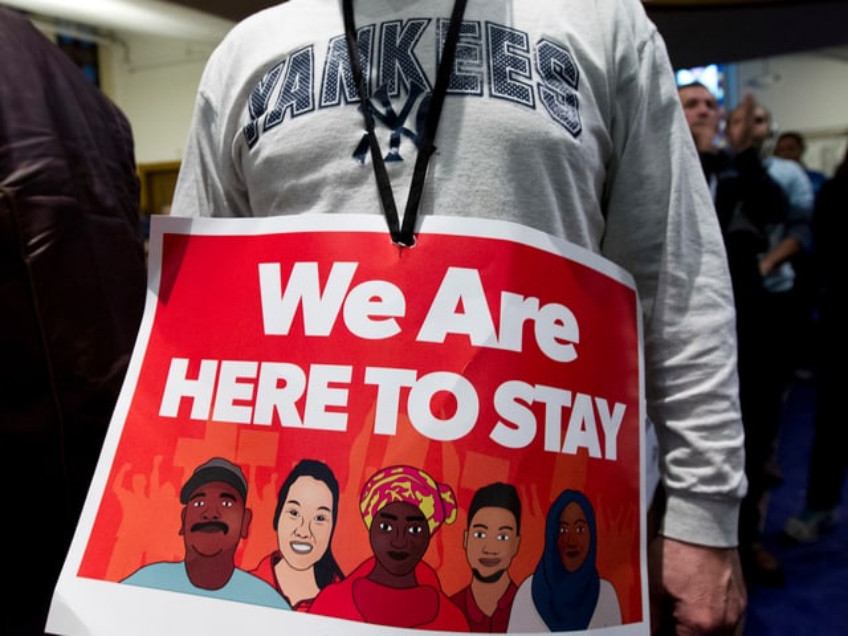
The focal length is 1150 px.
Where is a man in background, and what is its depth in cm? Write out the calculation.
Pixel: (749, 289)
Edges: (705, 86), (773, 583)
Span in pixels = sqrt((773 - 705)**2 + (583 - 86)**2) = 502 px
True span ~ 165.0 cm
Depth = focal length * true span / span in pixels = 1150 * 165.0 / 502 = 378.0 cm
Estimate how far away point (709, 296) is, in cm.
162.8
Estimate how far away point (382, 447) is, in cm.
140.3
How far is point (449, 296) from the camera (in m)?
1.445
